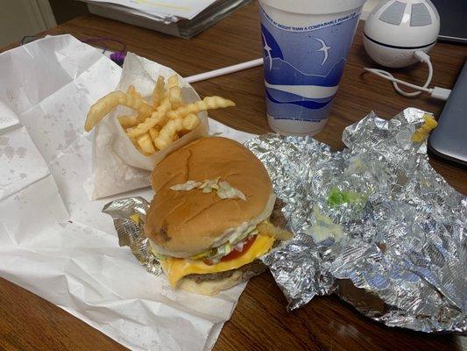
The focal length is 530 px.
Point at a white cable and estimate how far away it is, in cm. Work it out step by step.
Position in the image: (421, 89)
Edge pixels: (364, 68), (450, 90)
Span in pixels = √((450 − 364)² + (90 − 68)²) = 89 px
Real span ≈ 9.7 cm
Depth = focal length × real span ÷ span in pixels = 530 × 9.7 ÷ 89 = 57.8 cm
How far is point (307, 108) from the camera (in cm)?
52.8
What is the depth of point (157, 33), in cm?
74.4
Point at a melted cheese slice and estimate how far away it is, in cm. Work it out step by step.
Position in the image: (202, 268)
Edge pixels: (166, 274), (272, 247)
Span in pixels = √((272 − 166)² + (274 − 247)²) = 109 px
Real span ≈ 9.5 cm
Depth = focal length × real span ÷ span in pixels = 530 × 9.5 ÷ 109 = 46.2 cm
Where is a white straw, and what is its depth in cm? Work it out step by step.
Position in the image: (224, 71)
Edge pixels: (186, 80), (262, 60)
Span in pixels = √((262 − 186)² + (80 − 60)²) = 79 px
Real span ≈ 9.6 cm
Depth = focal length × real span ÷ span in pixels = 530 × 9.6 ÷ 79 = 64.4 cm
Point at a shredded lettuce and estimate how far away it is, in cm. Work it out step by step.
Position in the image: (210, 186)
Edge pixels: (171, 186), (244, 194)
Span in pixels = √((244 − 171)² + (194 − 186)²) = 73 px
Real span ≈ 6.3 cm
Depth = focal length × real span ÷ span in pixels = 530 × 6.3 ÷ 73 = 45.7 cm
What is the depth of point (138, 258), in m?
0.49
